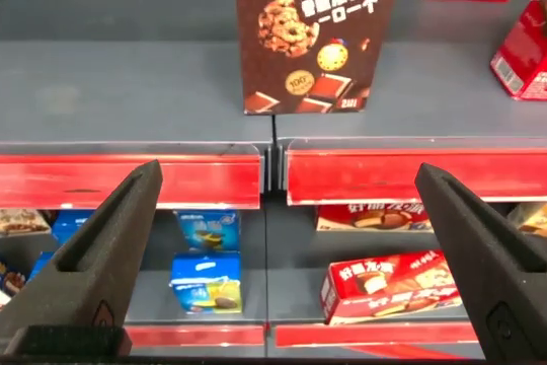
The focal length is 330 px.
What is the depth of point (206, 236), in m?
0.556
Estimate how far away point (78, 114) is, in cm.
25.0
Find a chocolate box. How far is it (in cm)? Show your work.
Pixel: (311, 40)
Endpoints: (241, 57), (378, 57)
Apparent span = 378 − 241 = 137 px
Real span ≈ 8.9 cm
Depth = focal length × real span ÷ apparent span = 330 × 8.9 ÷ 137 = 21.4 cm
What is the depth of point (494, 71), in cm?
28.1
